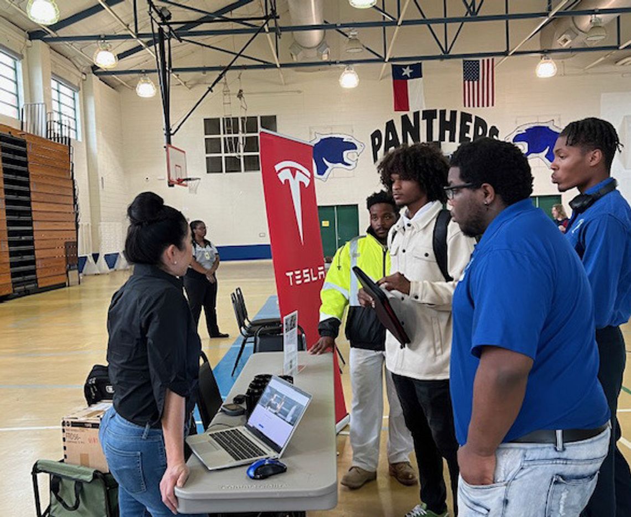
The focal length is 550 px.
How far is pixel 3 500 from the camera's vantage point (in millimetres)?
2918

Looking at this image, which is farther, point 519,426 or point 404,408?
point 404,408

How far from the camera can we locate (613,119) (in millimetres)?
17609

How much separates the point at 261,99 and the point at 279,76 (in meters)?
0.96

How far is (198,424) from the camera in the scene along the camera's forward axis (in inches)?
157

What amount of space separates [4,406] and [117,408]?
11.8 feet

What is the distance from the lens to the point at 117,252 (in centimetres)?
1794

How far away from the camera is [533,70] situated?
1809cm

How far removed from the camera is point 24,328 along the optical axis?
8.11 metres

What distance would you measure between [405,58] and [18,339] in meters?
12.2

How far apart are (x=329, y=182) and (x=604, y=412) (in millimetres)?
17785

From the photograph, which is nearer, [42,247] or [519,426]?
[519,426]

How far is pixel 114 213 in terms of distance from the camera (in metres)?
18.1

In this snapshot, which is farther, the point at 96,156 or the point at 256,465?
the point at 96,156

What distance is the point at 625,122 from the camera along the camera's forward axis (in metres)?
17.0

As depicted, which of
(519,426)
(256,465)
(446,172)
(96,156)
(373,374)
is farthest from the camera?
(96,156)

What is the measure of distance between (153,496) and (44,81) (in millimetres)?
14188

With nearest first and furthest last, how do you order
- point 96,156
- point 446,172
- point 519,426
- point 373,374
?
point 519,426 → point 446,172 → point 373,374 → point 96,156

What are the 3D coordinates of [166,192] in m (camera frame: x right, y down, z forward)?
(-5.19, -2.28, 19.09)

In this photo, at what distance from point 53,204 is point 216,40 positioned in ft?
25.6

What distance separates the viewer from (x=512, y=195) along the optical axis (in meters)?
1.30

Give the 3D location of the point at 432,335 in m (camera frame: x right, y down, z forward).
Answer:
(0.46, 0.30, 2.15)

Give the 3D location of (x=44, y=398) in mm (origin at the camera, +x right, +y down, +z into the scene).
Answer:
(-2343, 1214, 4750)
